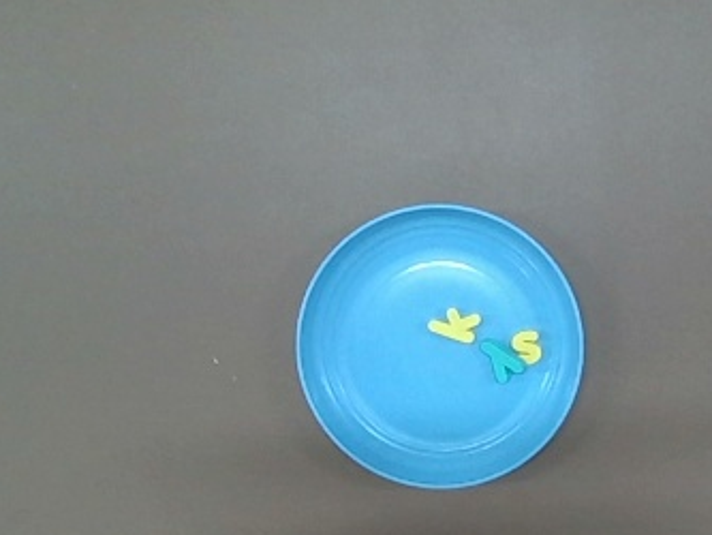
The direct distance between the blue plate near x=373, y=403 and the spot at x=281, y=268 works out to 115 mm.
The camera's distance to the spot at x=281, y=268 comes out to 603 mm.
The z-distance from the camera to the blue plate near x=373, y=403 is 589 mm.
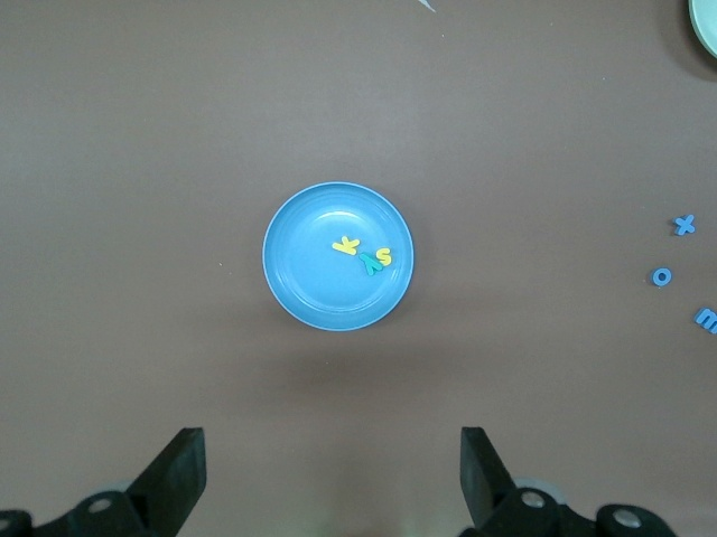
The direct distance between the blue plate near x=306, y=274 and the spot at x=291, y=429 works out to 231 mm.
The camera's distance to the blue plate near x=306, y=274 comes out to 587 mm.
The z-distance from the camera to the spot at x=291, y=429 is 631 mm.
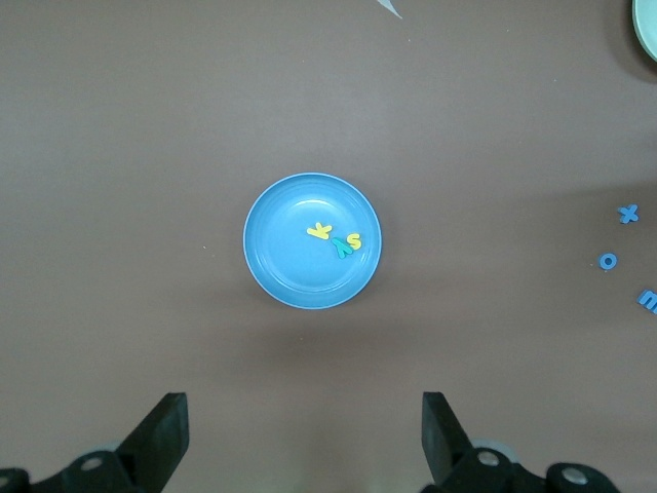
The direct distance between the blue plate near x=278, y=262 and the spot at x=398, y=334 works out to 214 mm.
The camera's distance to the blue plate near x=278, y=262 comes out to 589 mm.
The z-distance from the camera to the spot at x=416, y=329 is 612 mm.
